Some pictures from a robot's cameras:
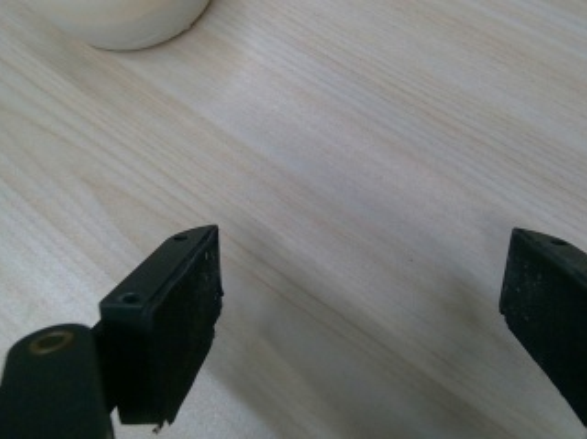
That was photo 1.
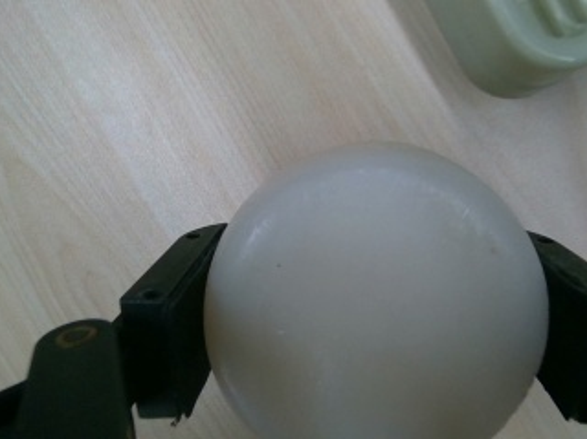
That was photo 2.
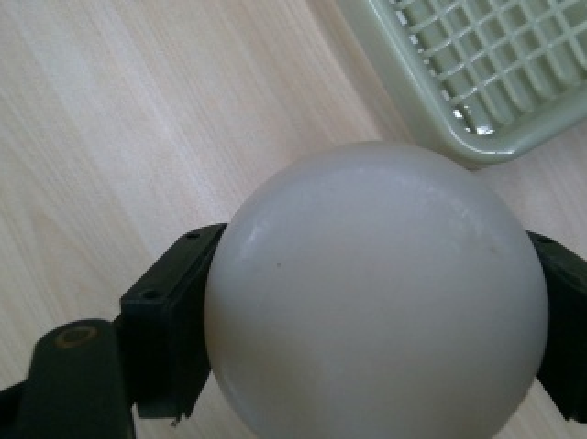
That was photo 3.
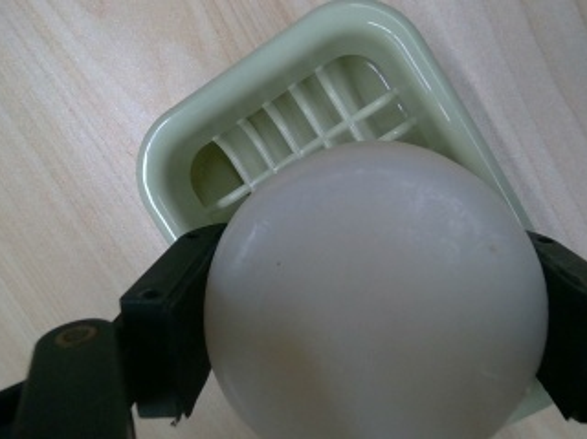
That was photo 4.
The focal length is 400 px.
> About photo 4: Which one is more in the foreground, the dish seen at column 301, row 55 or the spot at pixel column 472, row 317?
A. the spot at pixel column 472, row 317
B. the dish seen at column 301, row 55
A
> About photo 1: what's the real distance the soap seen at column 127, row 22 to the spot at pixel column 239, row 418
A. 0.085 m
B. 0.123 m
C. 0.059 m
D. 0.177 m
B
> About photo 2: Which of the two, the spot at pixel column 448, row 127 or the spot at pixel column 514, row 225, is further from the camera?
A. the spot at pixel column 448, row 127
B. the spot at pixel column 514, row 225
A
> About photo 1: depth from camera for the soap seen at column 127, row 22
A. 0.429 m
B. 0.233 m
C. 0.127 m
C
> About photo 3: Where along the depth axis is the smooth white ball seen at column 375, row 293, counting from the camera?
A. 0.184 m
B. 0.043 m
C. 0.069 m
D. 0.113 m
C
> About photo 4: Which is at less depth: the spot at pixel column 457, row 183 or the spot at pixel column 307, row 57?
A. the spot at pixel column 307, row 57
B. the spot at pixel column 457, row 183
B
